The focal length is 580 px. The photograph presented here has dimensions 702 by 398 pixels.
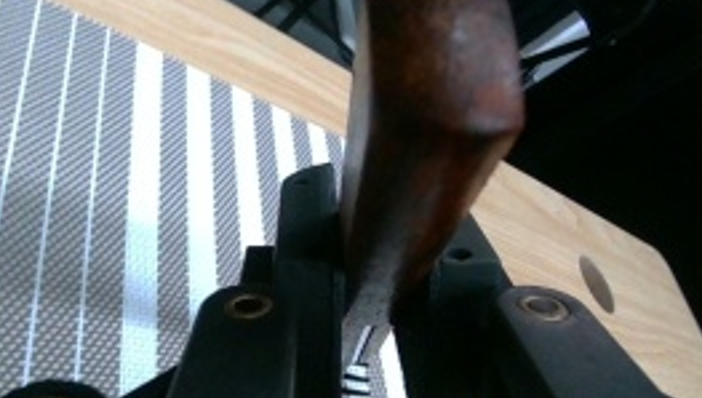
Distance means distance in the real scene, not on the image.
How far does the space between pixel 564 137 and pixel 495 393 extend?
1.526 metres

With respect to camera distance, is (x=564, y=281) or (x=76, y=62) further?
(x=564, y=281)

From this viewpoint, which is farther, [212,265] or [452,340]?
[212,265]

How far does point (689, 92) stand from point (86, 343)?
147.4 centimetres

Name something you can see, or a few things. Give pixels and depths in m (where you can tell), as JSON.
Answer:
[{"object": "striped mat", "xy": [6, 172], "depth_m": 0.156}, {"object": "dark wooden handle", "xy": [428, 102]}]

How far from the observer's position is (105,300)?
161 mm

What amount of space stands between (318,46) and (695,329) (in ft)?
3.807

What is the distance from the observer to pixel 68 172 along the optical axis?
6.71 inches

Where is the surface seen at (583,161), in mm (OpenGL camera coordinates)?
(571, 93, -1478)

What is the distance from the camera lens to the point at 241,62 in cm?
26.3

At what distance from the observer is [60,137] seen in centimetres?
17.4

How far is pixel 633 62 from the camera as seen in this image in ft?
4.615

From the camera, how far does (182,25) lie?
0.803 feet

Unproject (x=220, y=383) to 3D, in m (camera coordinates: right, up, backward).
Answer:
(-0.013, -0.019, -0.058)

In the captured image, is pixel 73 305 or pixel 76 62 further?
pixel 76 62

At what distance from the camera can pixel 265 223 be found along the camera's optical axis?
0.225 m

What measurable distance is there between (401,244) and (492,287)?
1.9 cm

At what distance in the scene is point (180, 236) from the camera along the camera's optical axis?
191 millimetres
